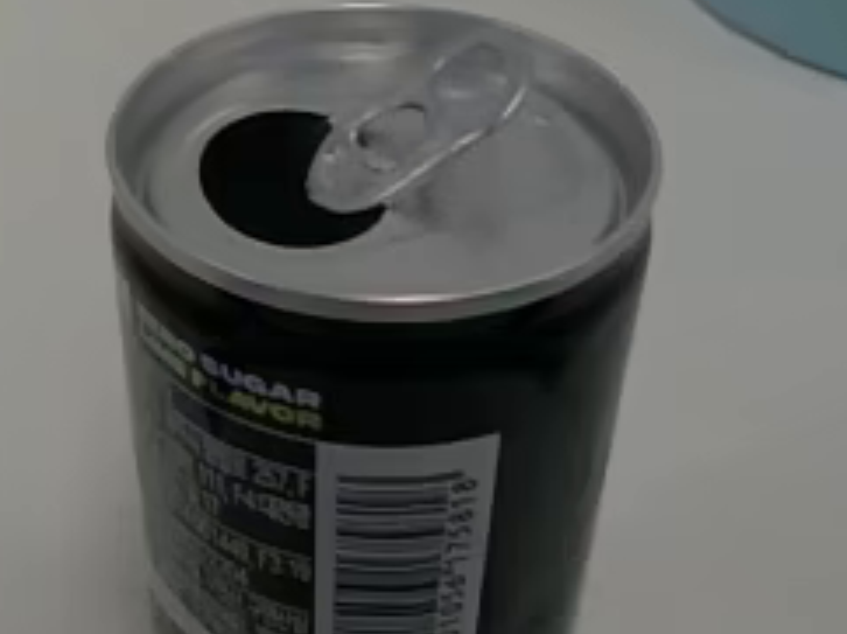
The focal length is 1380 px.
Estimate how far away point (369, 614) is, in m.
0.134
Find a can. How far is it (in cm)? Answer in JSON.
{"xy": [379, 338], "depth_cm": 11.3}
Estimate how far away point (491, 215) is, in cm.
12.4
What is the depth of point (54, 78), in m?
0.344
